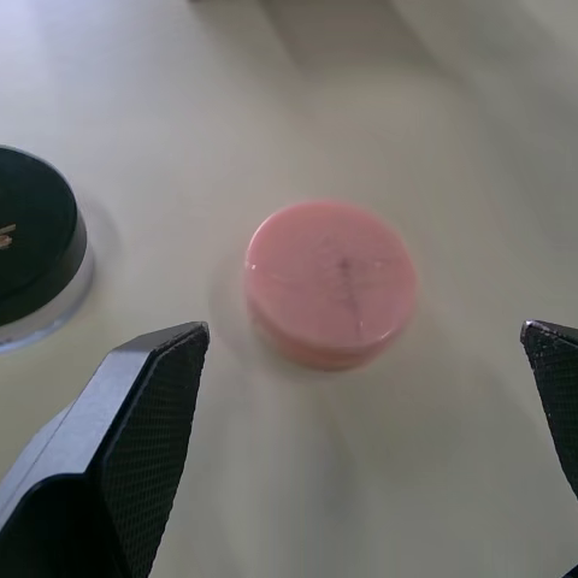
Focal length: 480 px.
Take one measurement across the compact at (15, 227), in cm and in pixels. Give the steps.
Real size ≈ 5.5 cm
Opposite edges: (15, 149), (15, 346)
Size in pixels = 346 - 149 = 197 px
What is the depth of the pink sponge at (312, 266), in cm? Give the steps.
Real size ≈ 5.3 cm
Opposite edges: (266, 220), (388, 342)
Size in pixels = √((388 - 266)² + (342 - 220)²) = 173 px
Depth = focal length × real size / size in pixels = 480 × 5.3 / 173 = 14.7 cm
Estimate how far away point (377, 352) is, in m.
0.145
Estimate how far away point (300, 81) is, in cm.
21.6
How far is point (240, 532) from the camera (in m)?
0.113
